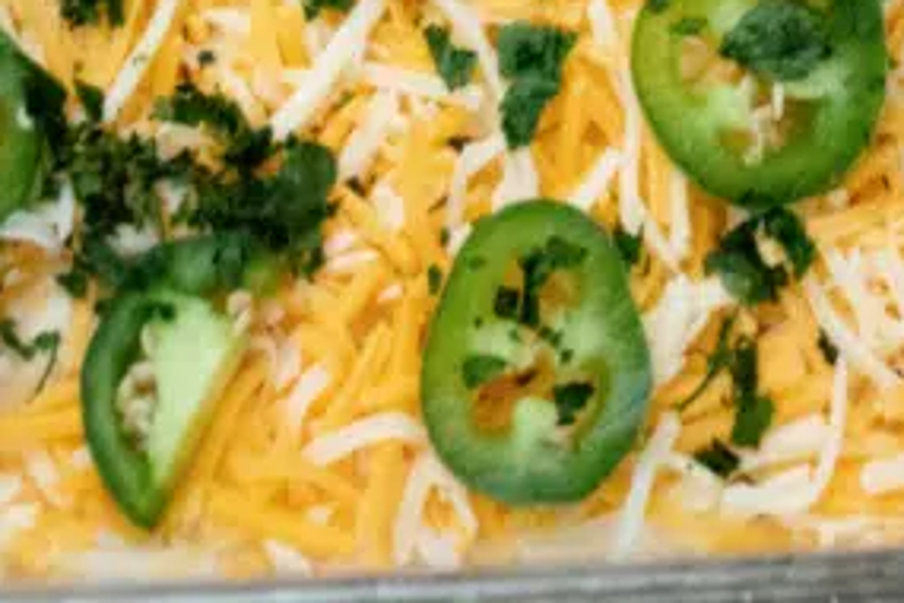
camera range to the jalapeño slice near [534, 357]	351 mm.
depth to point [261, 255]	355 mm.
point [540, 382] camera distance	352 mm.
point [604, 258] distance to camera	352 mm.
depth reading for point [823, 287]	360 mm.
